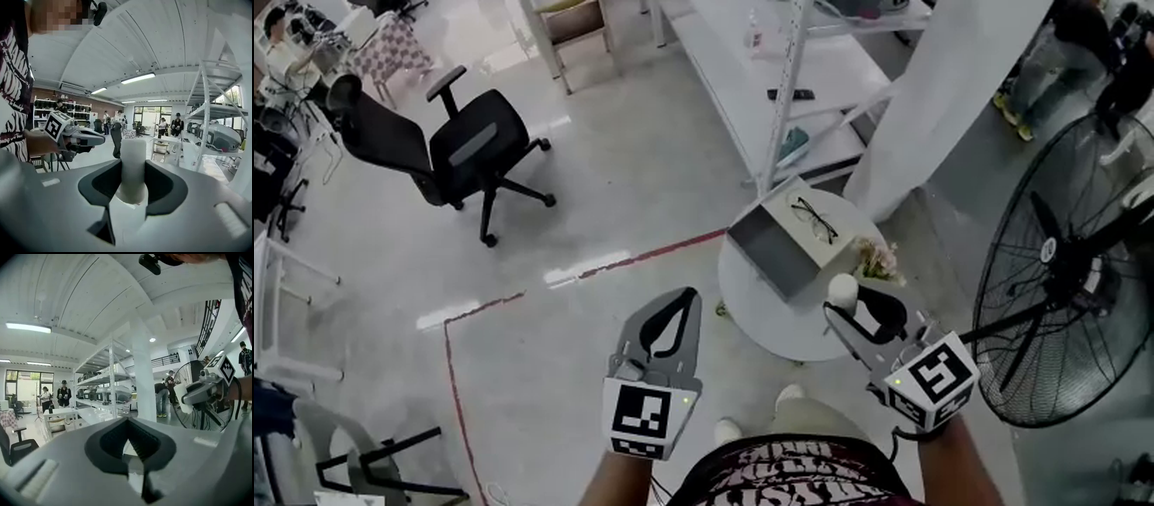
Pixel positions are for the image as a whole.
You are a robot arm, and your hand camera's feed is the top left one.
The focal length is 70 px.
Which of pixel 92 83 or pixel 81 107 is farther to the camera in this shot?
pixel 81 107

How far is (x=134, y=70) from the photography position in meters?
2.13

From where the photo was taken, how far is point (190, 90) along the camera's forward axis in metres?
2.61

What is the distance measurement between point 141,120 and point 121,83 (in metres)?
2.71

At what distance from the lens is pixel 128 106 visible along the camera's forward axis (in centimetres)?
488.1

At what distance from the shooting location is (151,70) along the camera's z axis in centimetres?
194.5

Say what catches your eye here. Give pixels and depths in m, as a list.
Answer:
- upright white cylinder (132,163): 0.087 m

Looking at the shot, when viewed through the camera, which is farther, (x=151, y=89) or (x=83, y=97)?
(x=83, y=97)

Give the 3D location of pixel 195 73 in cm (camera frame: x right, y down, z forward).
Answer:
(184.1, -144.9, 121.7)

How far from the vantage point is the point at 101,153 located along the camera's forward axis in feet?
8.40

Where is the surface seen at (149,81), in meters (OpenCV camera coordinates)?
(0.916, -1.864, 2.708)

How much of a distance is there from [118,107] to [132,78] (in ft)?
11.96

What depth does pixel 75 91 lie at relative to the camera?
3.79m

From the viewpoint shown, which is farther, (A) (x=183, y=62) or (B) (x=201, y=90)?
(A) (x=183, y=62)

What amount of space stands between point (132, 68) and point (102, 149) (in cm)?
316.7

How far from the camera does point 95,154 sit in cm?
247.5

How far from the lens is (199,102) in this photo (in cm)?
136.2

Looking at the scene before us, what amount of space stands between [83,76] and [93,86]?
114.5cm
